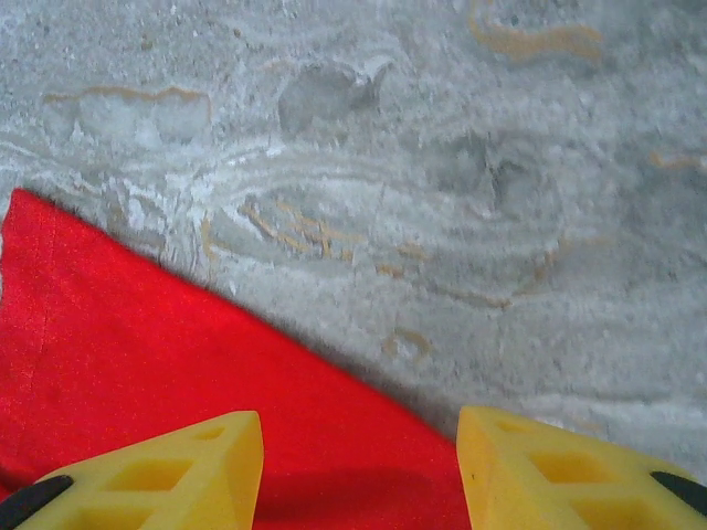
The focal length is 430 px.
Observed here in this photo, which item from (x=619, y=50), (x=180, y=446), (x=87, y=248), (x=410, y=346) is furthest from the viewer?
(x=87, y=248)

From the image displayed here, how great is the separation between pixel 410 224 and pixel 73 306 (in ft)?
0.440

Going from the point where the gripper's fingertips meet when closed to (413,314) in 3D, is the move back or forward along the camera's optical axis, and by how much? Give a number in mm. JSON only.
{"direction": "forward", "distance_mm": 38}

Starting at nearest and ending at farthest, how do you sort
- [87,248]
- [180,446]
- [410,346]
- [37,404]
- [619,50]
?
[180,446] → [619,50] → [410,346] → [87,248] → [37,404]

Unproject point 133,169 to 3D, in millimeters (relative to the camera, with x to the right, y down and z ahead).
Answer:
(-77, -33, 149)

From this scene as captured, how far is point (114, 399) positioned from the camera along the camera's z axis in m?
0.168

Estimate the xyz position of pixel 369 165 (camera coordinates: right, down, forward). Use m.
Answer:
(0.004, -0.029, 0.126)

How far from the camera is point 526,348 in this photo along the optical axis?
4.90 inches

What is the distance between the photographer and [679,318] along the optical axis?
0.112 metres

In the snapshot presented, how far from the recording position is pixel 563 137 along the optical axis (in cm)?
11.1

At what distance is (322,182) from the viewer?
0.131 meters

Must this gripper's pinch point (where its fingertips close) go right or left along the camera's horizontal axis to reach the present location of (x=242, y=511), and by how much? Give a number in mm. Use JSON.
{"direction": "left", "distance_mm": 22}

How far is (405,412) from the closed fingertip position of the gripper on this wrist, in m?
0.045

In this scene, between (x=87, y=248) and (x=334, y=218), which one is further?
(x=87, y=248)

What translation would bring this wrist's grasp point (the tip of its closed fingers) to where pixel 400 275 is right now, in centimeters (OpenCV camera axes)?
(1.3, -3.2, 3.7)

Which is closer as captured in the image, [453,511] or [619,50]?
[619,50]

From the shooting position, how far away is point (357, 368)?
0.461ft

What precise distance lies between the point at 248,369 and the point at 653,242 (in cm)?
12.7

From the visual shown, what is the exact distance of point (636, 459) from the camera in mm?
67

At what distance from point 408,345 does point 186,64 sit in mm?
113

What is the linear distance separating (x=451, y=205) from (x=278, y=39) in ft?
0.231

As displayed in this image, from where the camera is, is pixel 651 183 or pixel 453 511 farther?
pixel 453 511

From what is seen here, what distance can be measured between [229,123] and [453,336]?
0.315 ft

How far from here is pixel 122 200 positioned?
0.501 ft

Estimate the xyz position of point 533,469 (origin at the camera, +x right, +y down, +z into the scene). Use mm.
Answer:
(27, 31, 65)

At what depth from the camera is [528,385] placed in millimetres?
126

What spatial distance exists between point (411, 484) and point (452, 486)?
13mm
